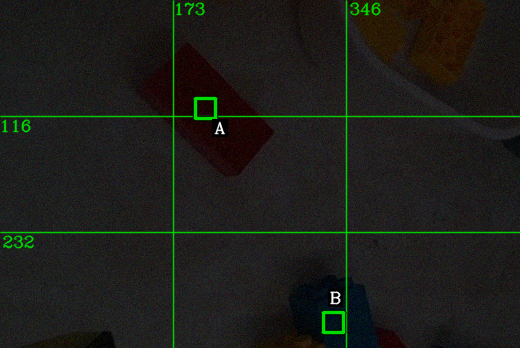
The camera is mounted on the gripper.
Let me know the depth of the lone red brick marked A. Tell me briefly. About 28.7 cm from the camera.
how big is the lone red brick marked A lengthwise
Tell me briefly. Roughly 6.4 cm at its longest.
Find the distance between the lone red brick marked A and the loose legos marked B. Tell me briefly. About 12.9 cm.
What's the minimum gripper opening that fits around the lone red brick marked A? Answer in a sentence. My estimate is 3.5 cm.
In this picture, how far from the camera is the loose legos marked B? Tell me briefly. 29.9 cm or so.
